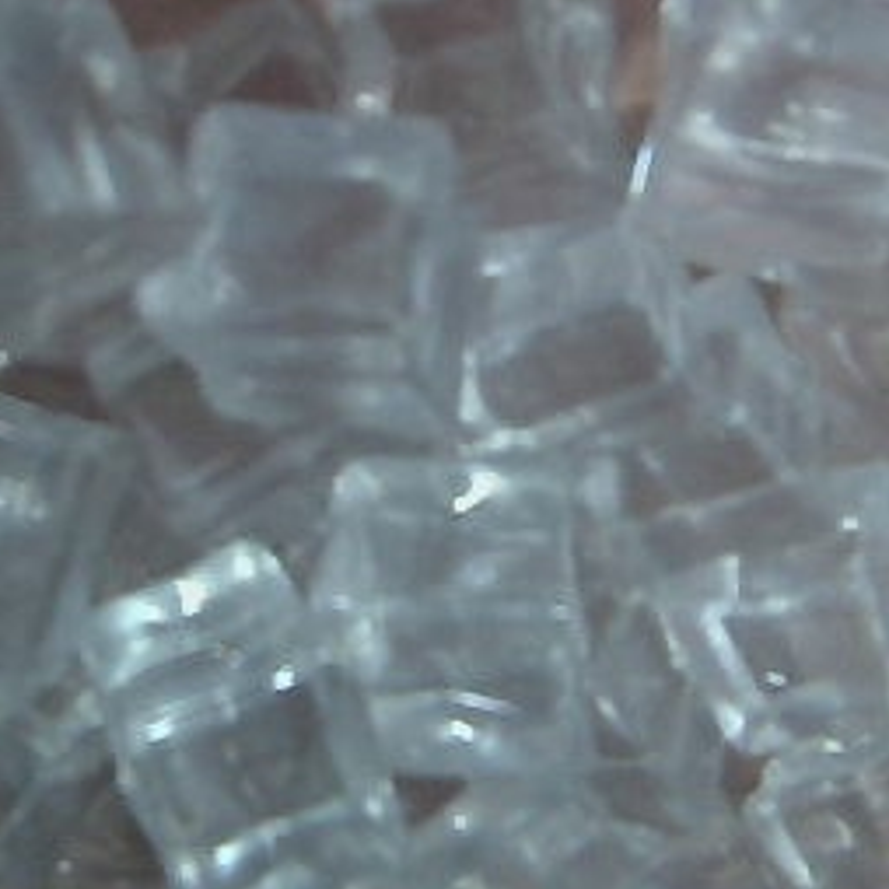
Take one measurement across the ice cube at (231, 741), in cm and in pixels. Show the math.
True span ≈ 2.3 cm
Endpoints: (123, 788), (354, 688)
Span in pixels = sqrt((354 - 123)^2 + (788 - 688)^2) = 252 px
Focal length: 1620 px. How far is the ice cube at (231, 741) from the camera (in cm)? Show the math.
Distance = focal length * true span / span in pixels = 1620 * 2.3 / 252 = 14.8 cm
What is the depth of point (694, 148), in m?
0.140
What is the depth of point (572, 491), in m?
0.151
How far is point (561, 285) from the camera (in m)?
0.142
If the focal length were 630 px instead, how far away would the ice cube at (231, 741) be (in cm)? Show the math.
Distance = focal length * true span / span in pixels = 630 * 2.3 / 252 = 5.8 cm
